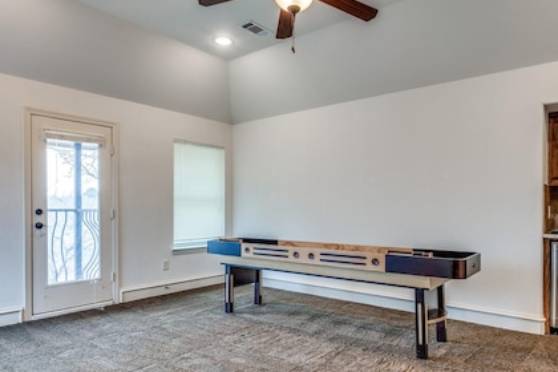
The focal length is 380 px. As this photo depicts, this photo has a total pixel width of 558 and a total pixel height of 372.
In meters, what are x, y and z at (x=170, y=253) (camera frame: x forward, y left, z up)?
(5.22, 1.45, -0.92)

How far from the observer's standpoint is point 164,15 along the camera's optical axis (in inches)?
159

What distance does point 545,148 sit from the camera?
3.51 metres

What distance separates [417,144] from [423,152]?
4.4 inches

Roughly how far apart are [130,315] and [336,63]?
3615mm

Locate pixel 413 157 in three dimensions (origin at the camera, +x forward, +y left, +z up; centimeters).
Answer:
(426, -152, 31)

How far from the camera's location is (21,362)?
9.55 ft

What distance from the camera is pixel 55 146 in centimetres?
431

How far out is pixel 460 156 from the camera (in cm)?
395

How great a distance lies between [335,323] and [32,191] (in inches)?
133

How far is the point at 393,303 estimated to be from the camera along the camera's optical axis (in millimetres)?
4327

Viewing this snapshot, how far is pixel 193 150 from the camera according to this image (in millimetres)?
5666

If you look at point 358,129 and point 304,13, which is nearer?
point 304,13

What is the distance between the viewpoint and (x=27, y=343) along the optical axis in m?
3.32

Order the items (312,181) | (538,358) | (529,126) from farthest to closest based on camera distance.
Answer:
(312,181)
(529,126)
(538,358)

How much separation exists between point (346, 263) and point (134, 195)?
2969 millimetres

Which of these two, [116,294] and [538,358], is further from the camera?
[116,294]

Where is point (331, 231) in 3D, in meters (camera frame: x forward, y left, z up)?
(4.93, -0.69, -0.61)

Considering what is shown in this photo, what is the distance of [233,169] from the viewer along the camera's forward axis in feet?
20.1

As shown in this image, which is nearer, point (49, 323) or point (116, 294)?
point (49, 323)

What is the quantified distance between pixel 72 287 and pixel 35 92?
6.89ft

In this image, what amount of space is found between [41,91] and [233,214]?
9.64ft

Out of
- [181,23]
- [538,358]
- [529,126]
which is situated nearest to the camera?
[538,358]
